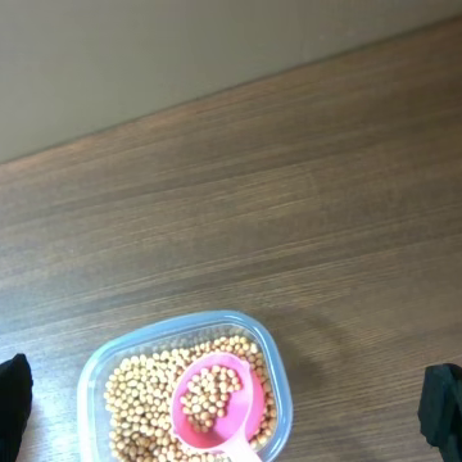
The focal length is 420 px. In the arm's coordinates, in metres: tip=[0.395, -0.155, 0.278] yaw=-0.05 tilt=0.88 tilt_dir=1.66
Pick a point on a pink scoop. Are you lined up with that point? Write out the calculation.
Pink scoop: at (202, 443)
Where the gripper would land if lowered vertically: (285, 412)
Gap right in the picture: about -0.067 m
Gap up in the picture: about -0.021 m
Picture right, in the arm's axes = (cos(yaw), sin(yaw)) = (cos(-0.05), sin(-0.05)) = (0.999, -0.050)
Picture up, in the arm's axes = (-sin(yaw), cos(yaw)) = (0.050, 0.999)
Move = gap right * picture right + gap up * picture up = -0.067 * (0.999, -0.050) + (-0.021) * (0.050, 0.999) = (-0.068, -0.018) m
Goal = tip + move = (0.395, -0.155) + (-0.068, -0.018) = (0.327, -0.173) m
Length of the move = sqrt((-0.068)^2 + (-0.018)^2) = 0.070 m
Lined up (within 0.02 m)? 0.070 >= 0.02, so no
